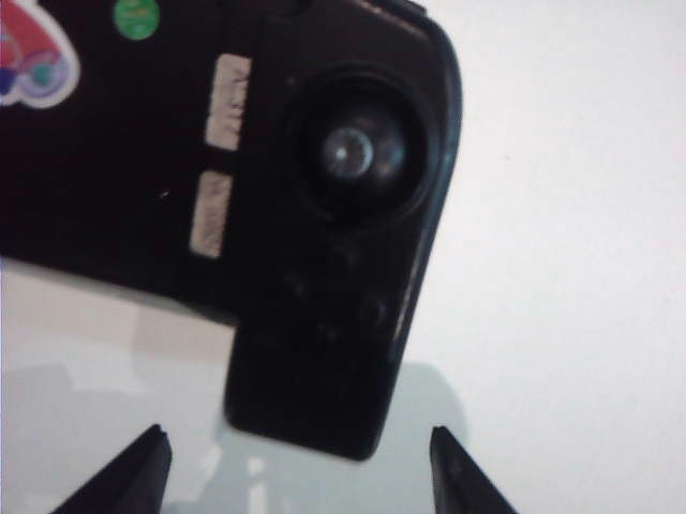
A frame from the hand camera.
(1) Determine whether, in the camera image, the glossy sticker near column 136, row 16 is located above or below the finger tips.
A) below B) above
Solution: B
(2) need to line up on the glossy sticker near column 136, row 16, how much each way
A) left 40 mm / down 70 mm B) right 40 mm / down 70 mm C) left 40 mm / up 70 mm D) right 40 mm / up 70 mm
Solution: C
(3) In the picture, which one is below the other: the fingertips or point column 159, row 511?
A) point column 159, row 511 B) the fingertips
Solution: A
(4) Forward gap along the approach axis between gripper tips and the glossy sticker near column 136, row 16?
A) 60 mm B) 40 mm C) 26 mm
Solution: A
